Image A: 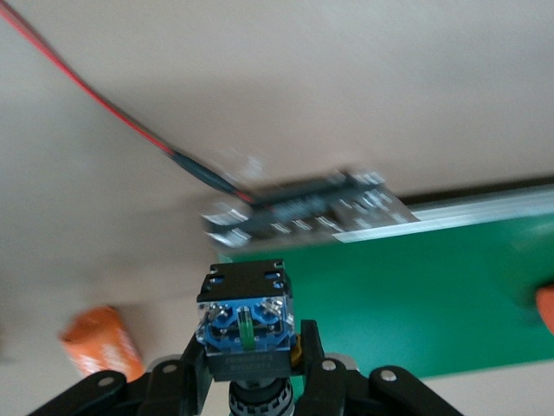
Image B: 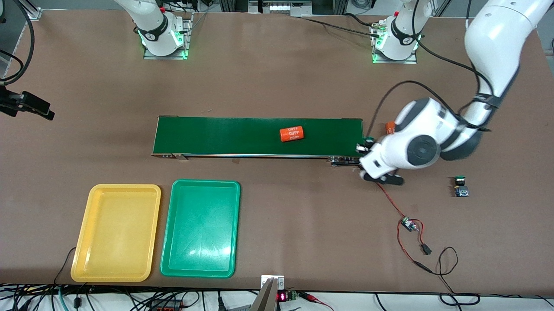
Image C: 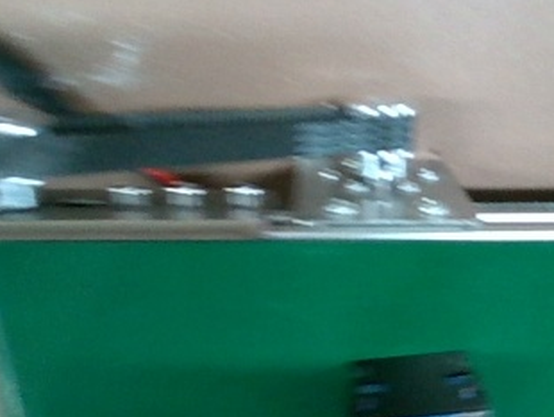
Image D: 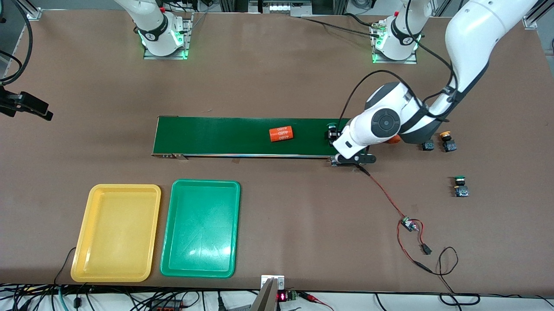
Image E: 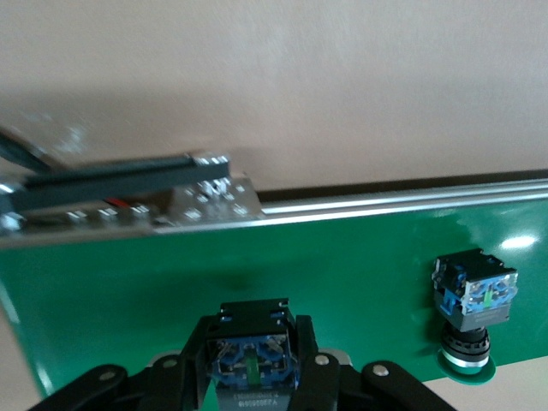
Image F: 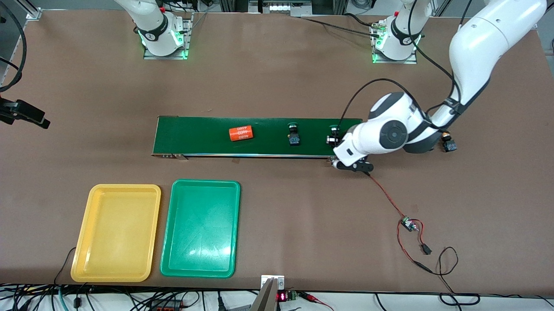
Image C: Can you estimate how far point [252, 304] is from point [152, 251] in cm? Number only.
3
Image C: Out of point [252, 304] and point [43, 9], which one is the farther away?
point [43, 9]
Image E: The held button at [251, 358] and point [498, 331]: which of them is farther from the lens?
point [498, 331]
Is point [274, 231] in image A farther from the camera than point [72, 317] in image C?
Yes
